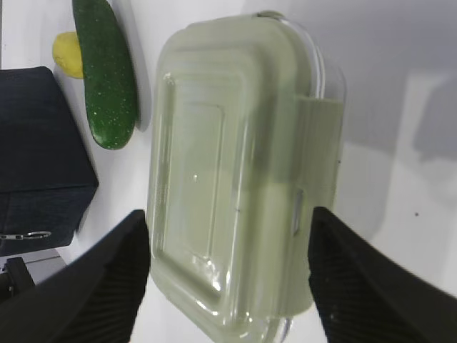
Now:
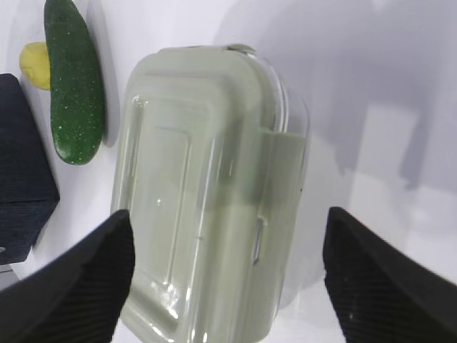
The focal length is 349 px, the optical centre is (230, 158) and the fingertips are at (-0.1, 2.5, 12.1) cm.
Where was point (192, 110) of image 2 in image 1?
[224, 83]
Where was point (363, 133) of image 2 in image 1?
[405, 99]
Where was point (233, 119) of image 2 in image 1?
[267, 89]
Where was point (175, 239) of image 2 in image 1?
[213, 214]
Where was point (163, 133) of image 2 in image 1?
[196, 110]
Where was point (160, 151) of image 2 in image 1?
[194, 128]
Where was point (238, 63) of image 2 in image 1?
[269, 30]
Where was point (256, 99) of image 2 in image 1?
[290, 66]
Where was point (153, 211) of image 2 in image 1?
[190, 187]
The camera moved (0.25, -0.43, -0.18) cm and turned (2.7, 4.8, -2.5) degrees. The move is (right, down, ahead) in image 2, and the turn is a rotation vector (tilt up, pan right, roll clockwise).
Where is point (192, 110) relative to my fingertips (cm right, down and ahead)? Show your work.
Same point in image 1: (224, 83)
Lens distortion: small
Without the rotation = (224, 83) rotated by (-2.7, -4.8, 2.5) degrees = (198, 99)
Parallax in y = 99 - 110 = -11 px
Pixels from centre = 99 - 158 = -59 px
Depth = (focal length × move down - pixels from centre × move ahead) / parallax = (349 × (-0.43) - (-59) × (-0.18)) / (-11) = (-150.07 - 10.62) / (-11) = -160.69 / (-11) = 14.6 cm
Right of the camera = (x - centre x) × depth / focal length = (192 - 230) × 14.6 / 349 = -1.6 cm
Down from the camera = (y - centre y) × depth / focal length = (110 - 158) × 14.6 / 349 = -2.0 cm
Offset = (right, down, depth) - fingertips = (-1.6, -2.0, 14.6) - (-0.1, 2.5, 12.1) = (-1.5, -4.5, 2.5) cm
If I closed now, would that point be between the fingertips? no
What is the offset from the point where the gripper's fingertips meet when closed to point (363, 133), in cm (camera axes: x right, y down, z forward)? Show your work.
Same point in image 1: (405, 99)
Lens distortion: small, but the parallax is too slight for a reliable depth
Estimated depth ≈ 15.9 cm
Right of the camera = (x - centre x) × depth / focal length = (363 - 230) × 15.9 / 349 = 6.1 cm
Down from the camera = (y - centre y) × depth / focal length = (133 - 158) × 15.9 / 349 = -1.1 cm
Offset = (right, down, depth) - fingertips = (6.1, -1.1, 15.9) - (-0.1, 2.5, 12.1) = (6.2, -3.6, 3.8) cm
If I closed now, would that point be between the fingertips? no
